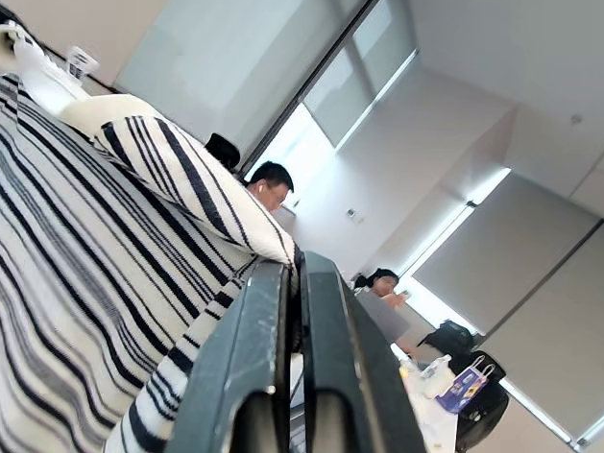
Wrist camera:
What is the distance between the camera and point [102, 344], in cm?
12.1
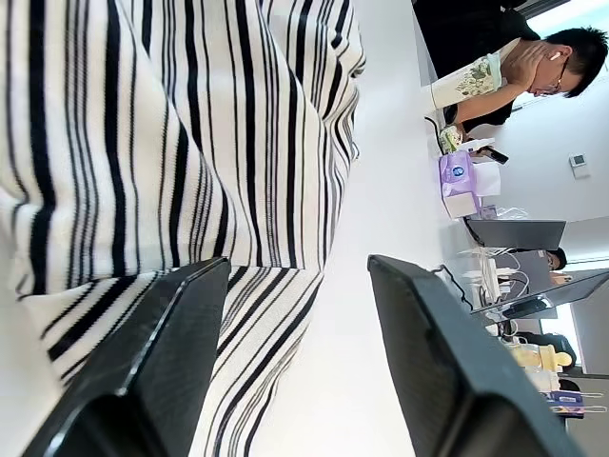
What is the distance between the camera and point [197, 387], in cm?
7.4
